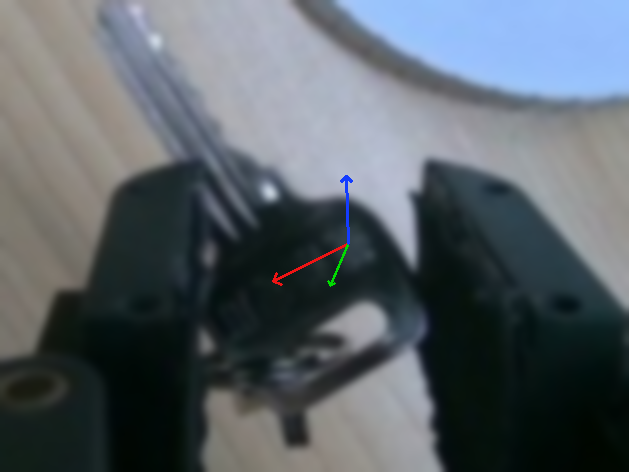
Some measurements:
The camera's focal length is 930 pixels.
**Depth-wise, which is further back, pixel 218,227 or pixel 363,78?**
That would be pixel 363,78.

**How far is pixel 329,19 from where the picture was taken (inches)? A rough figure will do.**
Around 9in.

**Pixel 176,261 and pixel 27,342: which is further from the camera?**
That would be pixel 27,342.

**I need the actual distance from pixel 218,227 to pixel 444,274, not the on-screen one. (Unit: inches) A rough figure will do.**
Around 1in, point to point.

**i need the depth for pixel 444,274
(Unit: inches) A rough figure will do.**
I'd say 4in.

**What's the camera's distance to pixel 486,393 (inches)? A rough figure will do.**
Somewhere near 3in.

